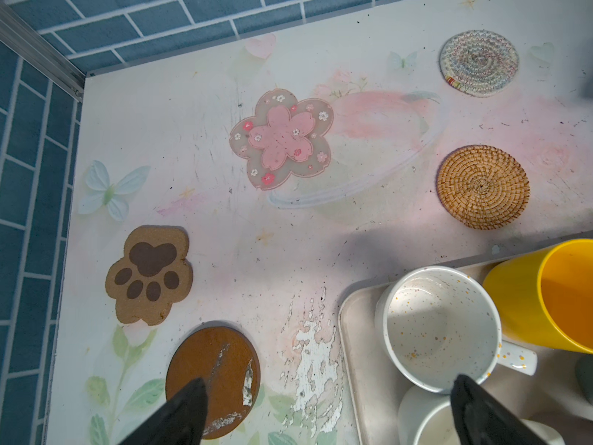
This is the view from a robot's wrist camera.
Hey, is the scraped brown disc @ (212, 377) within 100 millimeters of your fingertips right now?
No

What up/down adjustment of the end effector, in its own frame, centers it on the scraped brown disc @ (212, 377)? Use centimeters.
down: 17.5

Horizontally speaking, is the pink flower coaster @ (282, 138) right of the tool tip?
No

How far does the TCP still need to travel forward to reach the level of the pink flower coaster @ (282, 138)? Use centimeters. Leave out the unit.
31.7

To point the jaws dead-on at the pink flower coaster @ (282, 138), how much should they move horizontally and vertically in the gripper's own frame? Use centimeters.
left: 6.9; up: 4.2

